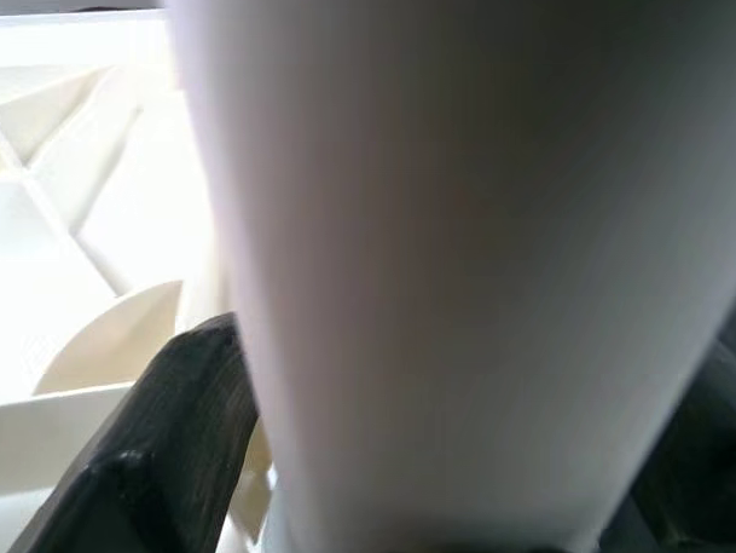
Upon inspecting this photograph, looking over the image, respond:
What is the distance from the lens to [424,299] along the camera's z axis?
0.050 meters

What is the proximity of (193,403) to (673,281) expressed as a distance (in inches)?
2.32

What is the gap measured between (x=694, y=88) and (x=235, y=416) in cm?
6.7

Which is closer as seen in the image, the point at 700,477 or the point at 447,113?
the point at 447,113

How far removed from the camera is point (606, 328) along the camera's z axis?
0.054 m

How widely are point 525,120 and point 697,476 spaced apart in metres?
0.053

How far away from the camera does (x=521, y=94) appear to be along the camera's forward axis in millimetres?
40

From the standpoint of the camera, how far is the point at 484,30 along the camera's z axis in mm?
37

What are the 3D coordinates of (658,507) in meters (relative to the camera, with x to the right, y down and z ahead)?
(0.039, 0.031, 0.066)

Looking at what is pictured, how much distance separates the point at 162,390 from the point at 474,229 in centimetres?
4.6

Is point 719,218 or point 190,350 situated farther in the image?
point 190,350

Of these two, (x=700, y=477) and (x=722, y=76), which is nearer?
(x=722, y=76)

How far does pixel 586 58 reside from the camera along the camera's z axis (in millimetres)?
38

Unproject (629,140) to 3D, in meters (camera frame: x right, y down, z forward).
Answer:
(0.023, -0.012, 0.042)

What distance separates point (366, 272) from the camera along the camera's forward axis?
0.050 m

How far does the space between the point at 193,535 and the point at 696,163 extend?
0.235 feet

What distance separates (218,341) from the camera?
0.237 ft

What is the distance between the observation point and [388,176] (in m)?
0.044

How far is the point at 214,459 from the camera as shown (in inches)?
2.65

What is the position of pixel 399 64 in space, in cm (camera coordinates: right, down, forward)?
(0.3, -1.7, 4.0)
